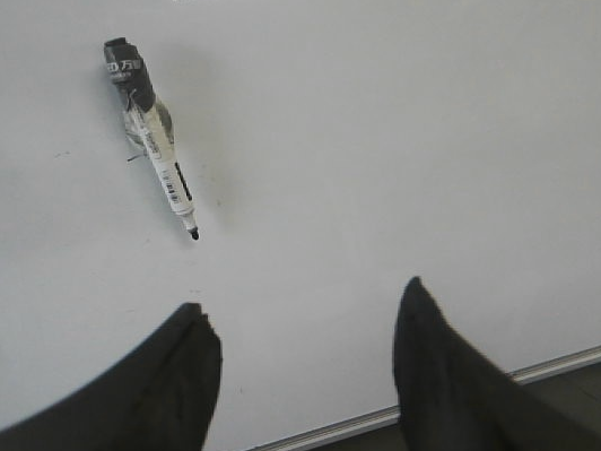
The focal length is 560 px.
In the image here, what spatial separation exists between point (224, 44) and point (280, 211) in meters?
0.122

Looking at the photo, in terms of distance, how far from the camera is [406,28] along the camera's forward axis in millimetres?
383

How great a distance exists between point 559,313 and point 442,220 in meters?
0.150

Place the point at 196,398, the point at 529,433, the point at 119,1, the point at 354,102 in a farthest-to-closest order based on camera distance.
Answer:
the point at 354,102 > the point at 119,1 > the point at 196,398 > the point at 529,433

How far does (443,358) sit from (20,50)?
328 mm

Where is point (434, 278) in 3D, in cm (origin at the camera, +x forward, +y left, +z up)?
(45.8, -11.0, -4.4)

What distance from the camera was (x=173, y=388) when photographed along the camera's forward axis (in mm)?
85

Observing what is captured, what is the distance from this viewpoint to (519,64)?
410mm

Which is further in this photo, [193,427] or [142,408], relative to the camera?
[193,427]

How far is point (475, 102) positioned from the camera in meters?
0.413

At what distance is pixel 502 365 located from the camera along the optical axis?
0.500m

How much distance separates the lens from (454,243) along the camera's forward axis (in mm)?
451

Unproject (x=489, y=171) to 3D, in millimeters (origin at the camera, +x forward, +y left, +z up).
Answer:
(435, -148, 42)

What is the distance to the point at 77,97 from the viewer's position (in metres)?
0.346

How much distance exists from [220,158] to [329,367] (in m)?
0.199

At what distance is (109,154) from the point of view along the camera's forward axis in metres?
0.363

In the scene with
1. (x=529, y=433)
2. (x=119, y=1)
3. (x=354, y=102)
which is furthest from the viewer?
(x=354, y=102)

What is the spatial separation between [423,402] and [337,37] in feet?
1.048

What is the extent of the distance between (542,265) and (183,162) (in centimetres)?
30.9

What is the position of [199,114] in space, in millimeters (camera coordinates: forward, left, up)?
(369, 67, 73)

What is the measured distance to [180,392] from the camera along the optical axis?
8.8cm

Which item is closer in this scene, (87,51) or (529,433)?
(529,433)

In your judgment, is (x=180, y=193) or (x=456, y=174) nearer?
(x=180, y=193)
